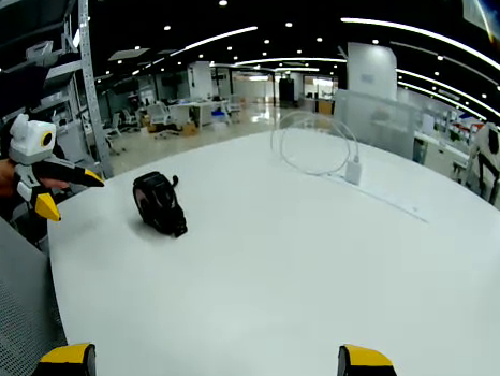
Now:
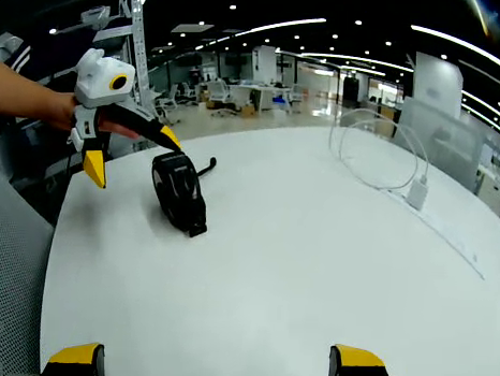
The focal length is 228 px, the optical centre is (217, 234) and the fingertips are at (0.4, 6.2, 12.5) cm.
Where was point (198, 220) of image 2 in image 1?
[179, 224]
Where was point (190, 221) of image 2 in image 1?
[173, 225]
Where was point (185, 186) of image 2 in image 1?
[166, 197]
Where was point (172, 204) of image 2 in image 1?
[156, 214]
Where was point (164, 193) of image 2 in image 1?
[148, 207]
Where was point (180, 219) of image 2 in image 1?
[165, 225]
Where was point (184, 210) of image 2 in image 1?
[166, 217]
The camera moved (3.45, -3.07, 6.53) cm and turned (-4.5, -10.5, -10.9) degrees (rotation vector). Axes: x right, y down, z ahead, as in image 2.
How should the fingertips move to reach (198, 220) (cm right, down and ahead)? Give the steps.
In image 1: (179, 224)
Lens distortion: small
Corrected for the turn = (179, 224) rotated by (4.5, 10.5, 10.9) degrees = (225, 203)
Disparity in x = 225 - 198 = 27 px
Pixels from centre = 225 - 217 = 8 px
Depth = (focal length * move right - pixels from centre * move ahead) / disparity = (228 * 3.45 - 8 * 6.53) / 27 = (786.6 - 52.24) / 27 = 734.36 / 27 = 27.2 cm
Right of the camera ≈ -2.4 cm
Down from the camera ≈ -1.6 cm
Offset = (right, down, depth) - fingertips = (-2.4, -1.6, 27.2) - (0.4, 6.2, 12.5) = (-2.8, -7.8, 14.7) cm
Would the fingertips close on that exact spot? no
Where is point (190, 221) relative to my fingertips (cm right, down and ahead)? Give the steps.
In image 1: (173, 225)
Lens distortion: small
Corrected for the turn = (173, 225) rotated by (4.5, 10.5, 10.9) degrees = (219, 203)
Disparity in x = 219 - 190 = 29 px
Pixels from centre = 219 - 217 = 2 px
Depth = (focal length * move right - pixels from centre * move ahead) / disparity = (228 * 3.45 - 2 * 6.53) / 29 = (786.6 - 13.06) / 29 = 773.54 / 29 = 26.7 cm
Right of the camera = (x - centre x) * depth / focal length = (190 - 217) * 26.7 / 228 = -3.2 cm
Down from the camera = (y - centre y) * depth / focal length = (221 - 234) * 26.7 / 228 = -1.5 cm
Offset = (right, down, depth) - fingertips = (-3.2, -1.5, 26.7) - (0.4, 6.2, 12.5) = (-3.6, -7.7, 14.2) cm
Would the fingertips close on that exact spot? no
